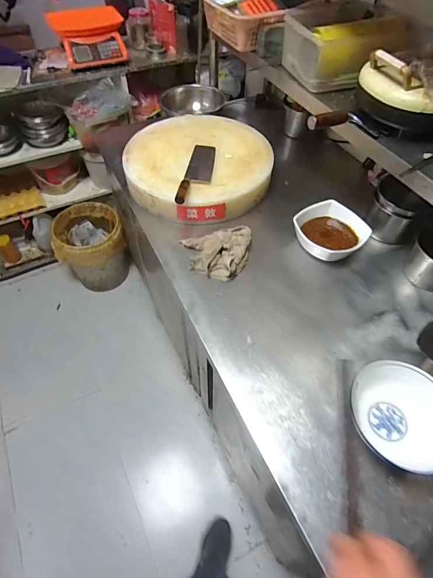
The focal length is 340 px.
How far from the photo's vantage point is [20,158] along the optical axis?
5.104ft

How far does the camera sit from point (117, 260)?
68.47 inches

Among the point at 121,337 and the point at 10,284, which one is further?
the point at 10,284

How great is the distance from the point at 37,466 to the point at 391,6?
1958 millimetres

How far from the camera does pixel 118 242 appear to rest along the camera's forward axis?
1.669 metres

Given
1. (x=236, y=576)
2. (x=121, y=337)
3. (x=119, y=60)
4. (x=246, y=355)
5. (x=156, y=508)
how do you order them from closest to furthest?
(x=246, y=355) → (x=236, y=576) → (x=156, y=508) → (x=119, y=60) → (x=121, y=337)

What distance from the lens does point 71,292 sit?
1.830 m

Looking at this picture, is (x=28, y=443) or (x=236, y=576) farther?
(x=28, y=443)

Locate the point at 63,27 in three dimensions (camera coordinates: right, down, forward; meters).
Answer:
(-0.605, -1.035, 1.348)

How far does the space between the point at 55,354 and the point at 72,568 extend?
82.0 cm

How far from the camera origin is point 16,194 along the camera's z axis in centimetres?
175.8

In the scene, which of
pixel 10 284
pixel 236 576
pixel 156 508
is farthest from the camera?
pixel 10 284

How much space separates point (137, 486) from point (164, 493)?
4.36 inches

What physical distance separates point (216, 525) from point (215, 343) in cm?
76.9

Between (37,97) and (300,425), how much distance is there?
165.9 centimetres

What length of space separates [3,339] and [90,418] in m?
0.576

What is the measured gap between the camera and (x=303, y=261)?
96.9 cm

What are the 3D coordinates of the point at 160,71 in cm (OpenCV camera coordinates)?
(-28.6, -111.4, 174.3)

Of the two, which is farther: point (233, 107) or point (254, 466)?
point (233, 107)

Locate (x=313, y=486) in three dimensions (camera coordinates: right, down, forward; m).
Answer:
(0.175, 0.355, 0.612)

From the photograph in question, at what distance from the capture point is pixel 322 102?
2.894 feet

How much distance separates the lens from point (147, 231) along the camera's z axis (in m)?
1.024

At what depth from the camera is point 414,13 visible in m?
0.928
